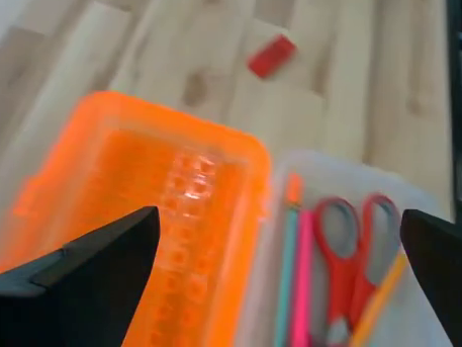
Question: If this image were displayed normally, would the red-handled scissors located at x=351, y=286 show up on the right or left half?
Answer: right

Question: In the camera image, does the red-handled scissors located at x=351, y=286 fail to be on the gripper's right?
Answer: no

